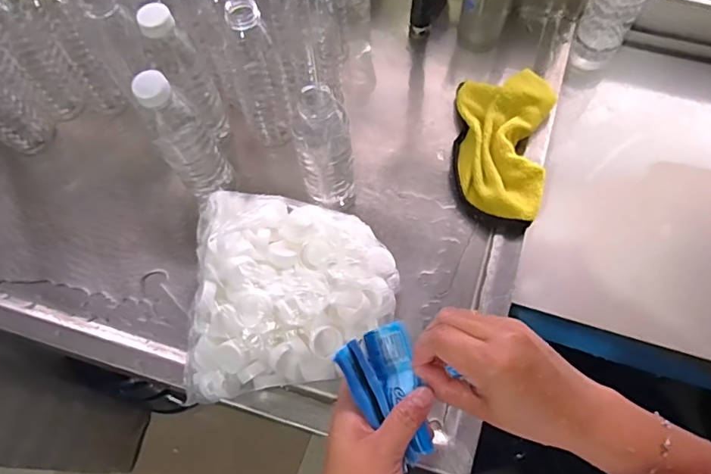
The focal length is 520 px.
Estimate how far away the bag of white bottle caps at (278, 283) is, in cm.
52.6
